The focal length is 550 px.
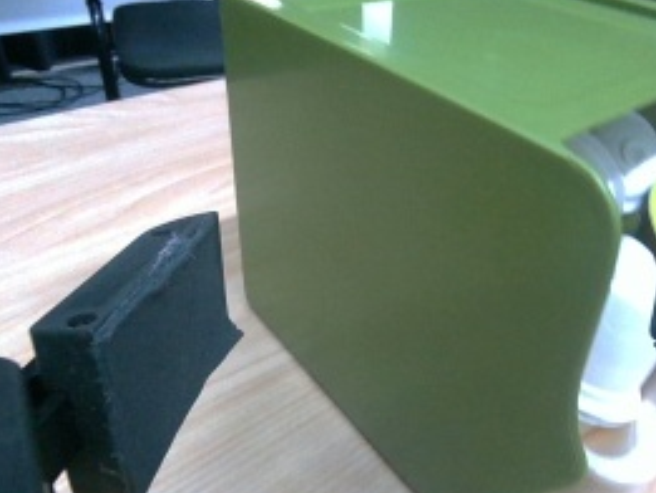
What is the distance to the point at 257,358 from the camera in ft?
0.71

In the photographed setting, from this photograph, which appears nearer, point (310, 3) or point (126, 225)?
point (310, 3)

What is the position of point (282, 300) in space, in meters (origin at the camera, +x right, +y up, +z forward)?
(-0.016, -0.019, 0.202)

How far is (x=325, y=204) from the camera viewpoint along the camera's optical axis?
156mm

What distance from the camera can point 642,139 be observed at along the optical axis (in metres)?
0.17

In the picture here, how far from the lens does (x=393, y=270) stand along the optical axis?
0.469 feet

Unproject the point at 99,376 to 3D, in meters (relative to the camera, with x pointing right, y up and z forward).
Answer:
(-0.026, -0.015, 0.067)

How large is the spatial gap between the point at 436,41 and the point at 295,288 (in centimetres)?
9.3

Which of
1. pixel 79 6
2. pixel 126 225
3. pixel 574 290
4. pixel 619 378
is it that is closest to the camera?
pixel 574 290

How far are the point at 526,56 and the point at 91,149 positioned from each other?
28.3 centimetres

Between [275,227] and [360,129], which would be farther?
[275,227]

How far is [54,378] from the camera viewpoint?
0.224ft

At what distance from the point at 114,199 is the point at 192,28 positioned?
0.89 metres

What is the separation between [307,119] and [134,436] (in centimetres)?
9.6

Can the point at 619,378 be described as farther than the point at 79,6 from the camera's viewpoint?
No

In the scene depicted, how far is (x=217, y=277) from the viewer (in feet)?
0.31

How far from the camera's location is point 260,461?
0.603ft

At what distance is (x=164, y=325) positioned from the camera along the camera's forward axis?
0.08 m

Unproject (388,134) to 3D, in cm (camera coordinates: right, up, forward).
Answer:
(1.4, 2.6, 12.4)

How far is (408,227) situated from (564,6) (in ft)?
0.39

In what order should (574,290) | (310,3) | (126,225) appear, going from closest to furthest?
(574,290) → (310,3) → (126,225)

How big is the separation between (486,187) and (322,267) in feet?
0.24

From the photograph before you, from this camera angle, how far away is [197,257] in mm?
87
